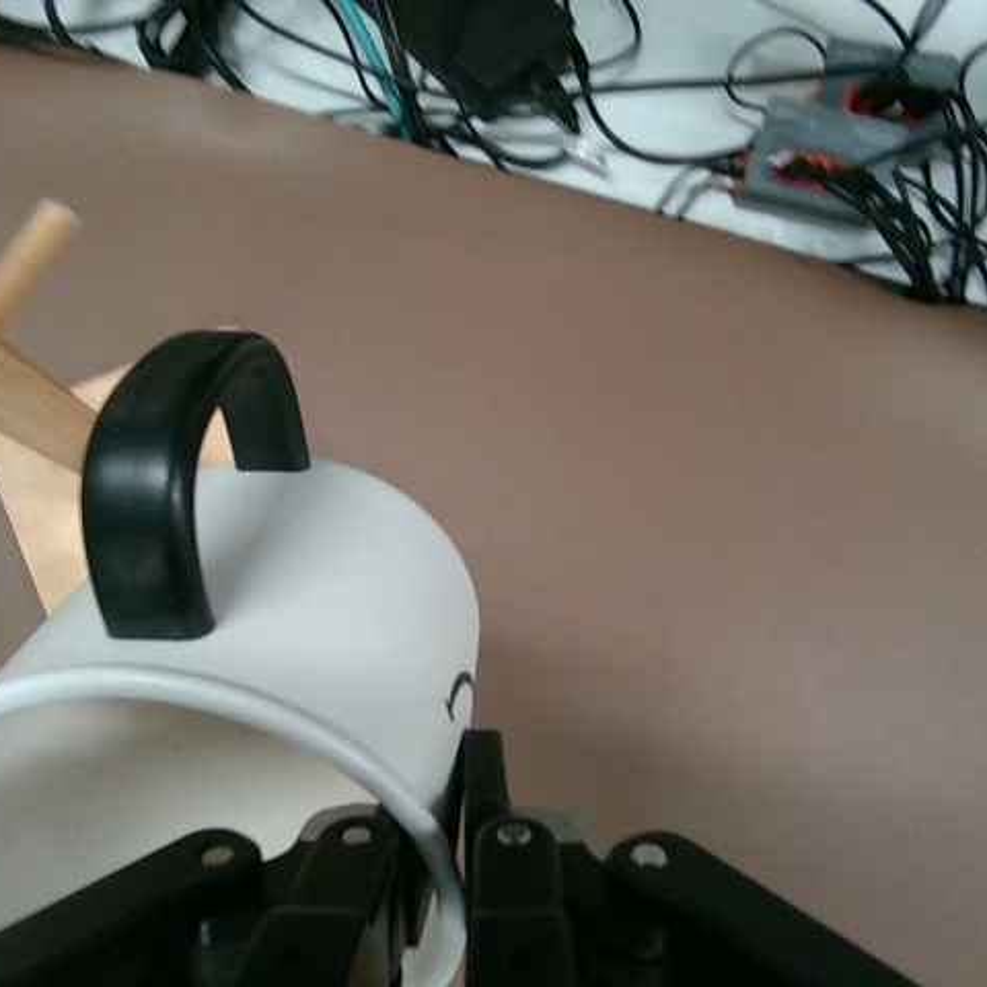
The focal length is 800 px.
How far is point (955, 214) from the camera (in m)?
0.546
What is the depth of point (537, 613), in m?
0.470
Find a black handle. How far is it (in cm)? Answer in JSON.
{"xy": [138, 473], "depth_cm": 10.9}
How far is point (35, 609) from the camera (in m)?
0.440
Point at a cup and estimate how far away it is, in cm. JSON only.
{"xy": [107, 776], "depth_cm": 16.5}
